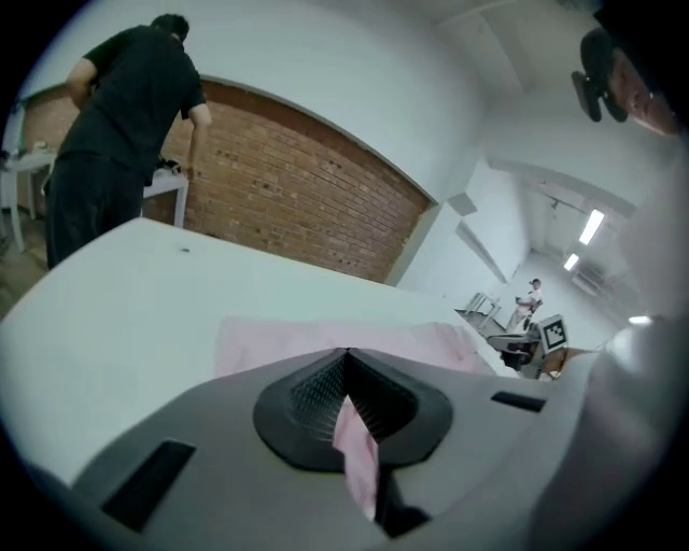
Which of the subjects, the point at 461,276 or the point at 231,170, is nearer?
the point at 231,170

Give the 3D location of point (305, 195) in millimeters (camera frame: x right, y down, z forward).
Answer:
(-301, -594, 1175)

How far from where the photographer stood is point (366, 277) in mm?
1839

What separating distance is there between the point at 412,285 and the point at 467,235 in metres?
1.320

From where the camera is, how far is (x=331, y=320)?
0.917 feet

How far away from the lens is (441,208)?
1459mm

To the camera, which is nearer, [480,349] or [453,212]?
[480,349]

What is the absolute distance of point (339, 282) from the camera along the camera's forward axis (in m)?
0.431

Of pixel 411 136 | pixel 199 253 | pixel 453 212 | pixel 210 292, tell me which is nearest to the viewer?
pixel 210 292

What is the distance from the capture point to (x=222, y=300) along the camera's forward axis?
211 mm

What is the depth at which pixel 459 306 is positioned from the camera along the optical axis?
11.073 feet

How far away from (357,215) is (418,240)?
0.739m

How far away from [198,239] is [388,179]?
4.813 feet

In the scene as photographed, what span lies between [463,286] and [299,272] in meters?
3.660

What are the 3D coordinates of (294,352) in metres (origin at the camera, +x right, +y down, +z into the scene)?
(-0.065, 0.106, 0.195)

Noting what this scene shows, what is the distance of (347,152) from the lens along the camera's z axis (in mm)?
1095

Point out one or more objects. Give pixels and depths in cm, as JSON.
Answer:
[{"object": "garment", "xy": [312, 330], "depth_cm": 24.0}]

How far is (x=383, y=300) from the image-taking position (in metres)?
0.452
